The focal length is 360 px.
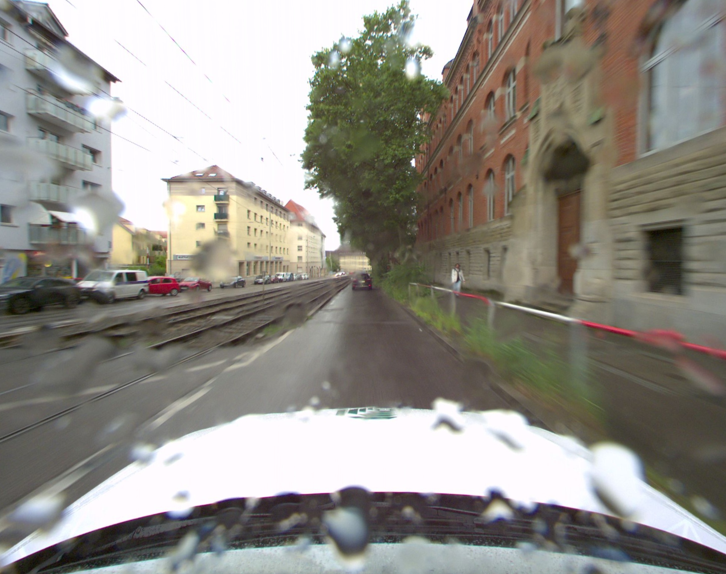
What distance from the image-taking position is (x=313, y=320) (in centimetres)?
1194

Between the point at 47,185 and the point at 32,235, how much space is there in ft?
10.8

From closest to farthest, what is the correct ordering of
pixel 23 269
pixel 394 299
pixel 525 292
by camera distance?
pixel 525 292
pixel 394 299
pixel 23 269

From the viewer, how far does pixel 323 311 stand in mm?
14762

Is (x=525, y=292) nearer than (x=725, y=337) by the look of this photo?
No

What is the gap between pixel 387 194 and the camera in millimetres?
20874

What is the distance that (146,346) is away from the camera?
8899mm

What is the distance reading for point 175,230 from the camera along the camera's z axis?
56.1m

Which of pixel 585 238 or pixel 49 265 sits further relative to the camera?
pixel 49 265

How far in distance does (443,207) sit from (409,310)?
21.0 metres

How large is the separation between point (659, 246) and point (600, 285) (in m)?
1.39

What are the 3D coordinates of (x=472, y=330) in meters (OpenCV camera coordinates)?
(1.84, 0.72, 6.24)

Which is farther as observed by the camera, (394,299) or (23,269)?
(23,269)

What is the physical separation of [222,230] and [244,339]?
169 ft

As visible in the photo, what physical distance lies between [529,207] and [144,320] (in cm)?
1382

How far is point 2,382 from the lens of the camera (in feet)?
17.3

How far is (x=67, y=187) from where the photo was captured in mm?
23974

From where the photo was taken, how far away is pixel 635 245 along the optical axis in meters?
7.56

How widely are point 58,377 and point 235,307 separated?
12.0 metres

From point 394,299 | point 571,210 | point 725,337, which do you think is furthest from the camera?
point 394,299

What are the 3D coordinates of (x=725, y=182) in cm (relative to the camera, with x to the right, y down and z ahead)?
(556, -158, 557)

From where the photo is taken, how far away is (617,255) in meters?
8.07

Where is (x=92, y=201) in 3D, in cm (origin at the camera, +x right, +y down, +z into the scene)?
(-2102, -654, 2785)
